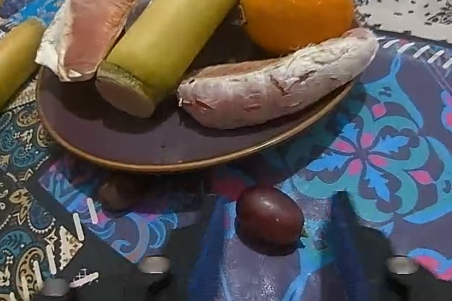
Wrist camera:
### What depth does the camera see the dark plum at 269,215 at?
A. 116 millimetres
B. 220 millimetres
A

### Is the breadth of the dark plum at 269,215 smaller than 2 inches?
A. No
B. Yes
B

